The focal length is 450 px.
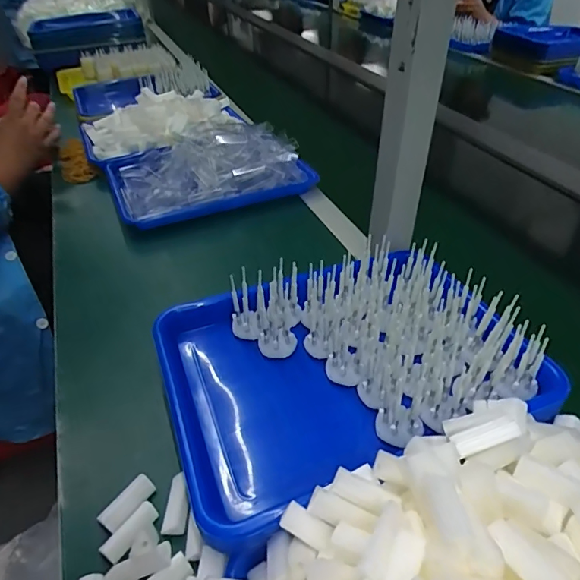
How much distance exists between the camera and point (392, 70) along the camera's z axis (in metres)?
0.46

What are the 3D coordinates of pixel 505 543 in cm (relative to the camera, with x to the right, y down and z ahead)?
(12.2, 14.3, 25.6)

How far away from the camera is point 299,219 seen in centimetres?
74.7

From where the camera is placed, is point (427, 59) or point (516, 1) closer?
point (427, 59)

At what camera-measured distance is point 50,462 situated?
1215mm

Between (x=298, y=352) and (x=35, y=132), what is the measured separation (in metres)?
0.79

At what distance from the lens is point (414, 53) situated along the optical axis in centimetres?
43.0

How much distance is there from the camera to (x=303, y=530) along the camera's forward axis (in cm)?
29.7

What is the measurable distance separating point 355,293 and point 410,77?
22.2 cm

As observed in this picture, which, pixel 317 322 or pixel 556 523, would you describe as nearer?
pixel 556 523

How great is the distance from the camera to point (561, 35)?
1508 millimetres

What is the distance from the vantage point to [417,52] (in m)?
0.43

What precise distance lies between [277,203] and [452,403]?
1.565ft

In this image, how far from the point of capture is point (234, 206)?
2.438 ft

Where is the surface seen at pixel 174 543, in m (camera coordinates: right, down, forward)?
(-0.090, 0.198, 0.355)

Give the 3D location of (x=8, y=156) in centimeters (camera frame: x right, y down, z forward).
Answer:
(-53.8, -25.5, 87.0)

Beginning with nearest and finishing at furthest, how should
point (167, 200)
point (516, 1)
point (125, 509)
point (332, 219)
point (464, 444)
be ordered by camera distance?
point (464, 444), point (125, 509), point (167, 200), point (332, 219), point (516, 1)

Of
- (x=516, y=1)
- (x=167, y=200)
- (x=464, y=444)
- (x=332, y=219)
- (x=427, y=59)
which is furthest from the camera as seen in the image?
(x=516, y=1)

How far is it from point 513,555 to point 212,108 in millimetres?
921

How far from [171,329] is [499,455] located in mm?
324

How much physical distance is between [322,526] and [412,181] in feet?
1.27

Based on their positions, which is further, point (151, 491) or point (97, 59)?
point (97, 59)

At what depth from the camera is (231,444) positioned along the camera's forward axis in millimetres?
387
